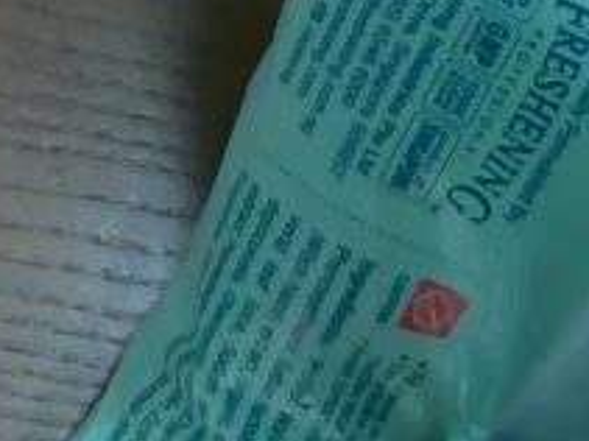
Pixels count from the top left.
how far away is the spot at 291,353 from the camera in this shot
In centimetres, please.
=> I'd estimate 9 centimetres.
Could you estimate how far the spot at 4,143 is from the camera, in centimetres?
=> The depth is 11 centimetres.
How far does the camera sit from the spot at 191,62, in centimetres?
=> That's 11 centimetres.
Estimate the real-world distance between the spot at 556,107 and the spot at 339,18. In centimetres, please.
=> It comes to 2 centimetres.
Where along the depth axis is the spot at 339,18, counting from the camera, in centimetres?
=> Depth: 8 centimetres.
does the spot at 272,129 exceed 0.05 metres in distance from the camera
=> yes
